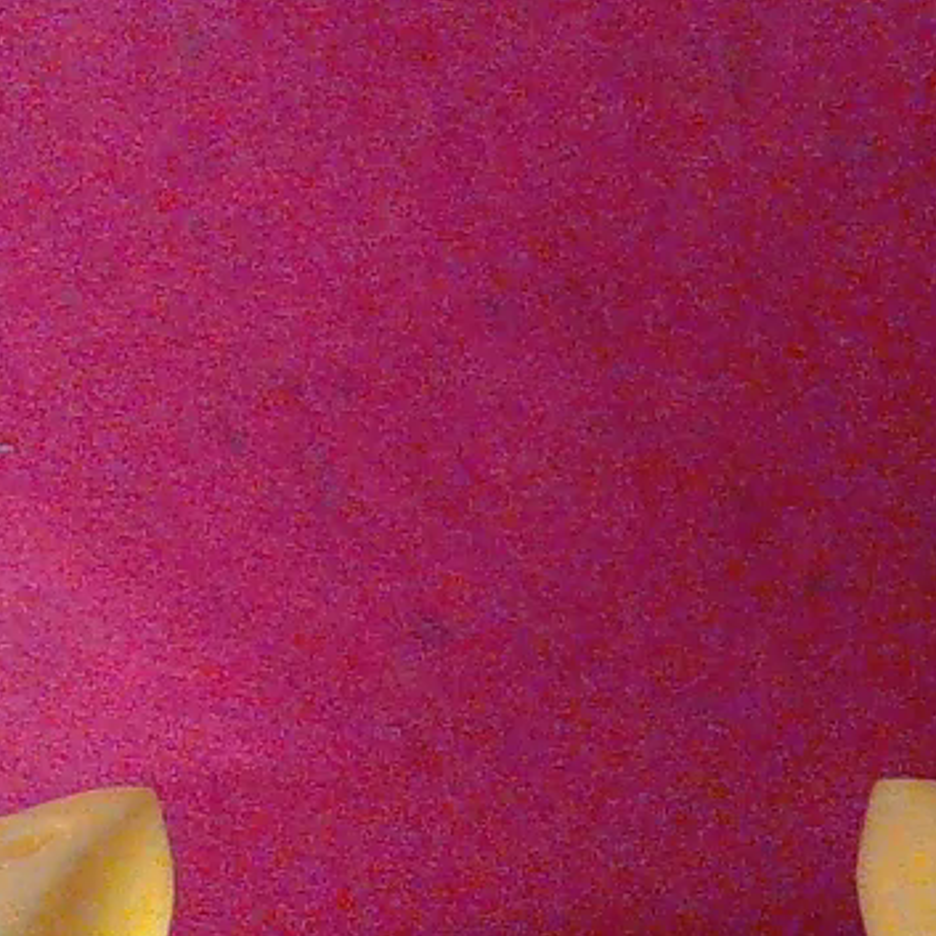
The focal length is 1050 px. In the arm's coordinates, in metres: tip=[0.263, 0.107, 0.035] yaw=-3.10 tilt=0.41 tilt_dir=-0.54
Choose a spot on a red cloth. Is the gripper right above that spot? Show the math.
Red cloth: pixel (507, 338)
Where the gripper would land: (583, 716)
Gap right in the image ≈ -0.007 m
Gap up in the image ≈ 0.041 m
Image right, in the arm's axes = (cos(yaw), sin(yaw)) = (cos(-3.10), sin(-3.10)) = (-0.999, -0.042)
Image up, in the arm's axes = (-sin(yaw), cos(yaw)) = (0.042, -0.999)
Move = gap right × image right + gap up × image up = -0.007 × (-0.999, -0.042) + 0.041 × (0.042, -0.999) = (0.009, -0.041) m
Goal = tip + move = (0.263, 0.107) + (0.009, -0.041) = (0.272, 0.066) m
Length of the move = √(0.009² + (-0.041)²) = 0.042 m
Lined up (within 0.02 m)? 0.042 ≥ 0.02, so no
